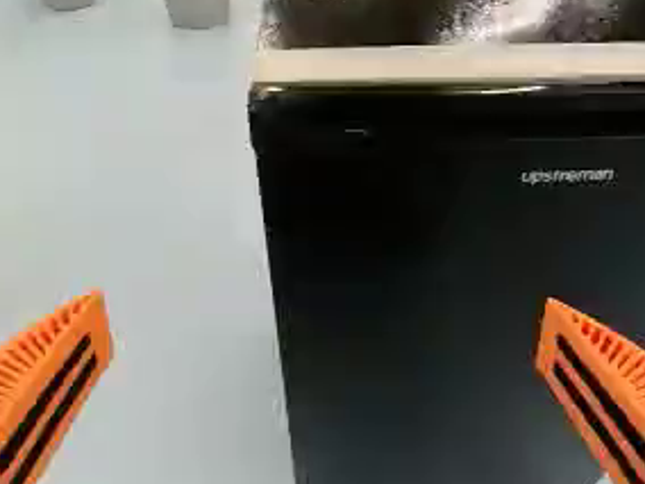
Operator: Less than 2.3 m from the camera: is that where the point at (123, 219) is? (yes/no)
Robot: Yes.
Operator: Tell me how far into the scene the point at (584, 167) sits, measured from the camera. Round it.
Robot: About 0.4 m from the camera.
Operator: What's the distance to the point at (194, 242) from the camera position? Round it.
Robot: The depth is 1.3 m.
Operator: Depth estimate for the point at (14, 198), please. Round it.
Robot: Looks like 1.5 m.
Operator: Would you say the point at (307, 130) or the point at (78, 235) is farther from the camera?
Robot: The point at (78, 235) lies farther out.
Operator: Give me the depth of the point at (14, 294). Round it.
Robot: About 1.2 m from the camera.
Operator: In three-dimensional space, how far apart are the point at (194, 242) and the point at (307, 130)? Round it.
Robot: Close to 1.0 m.
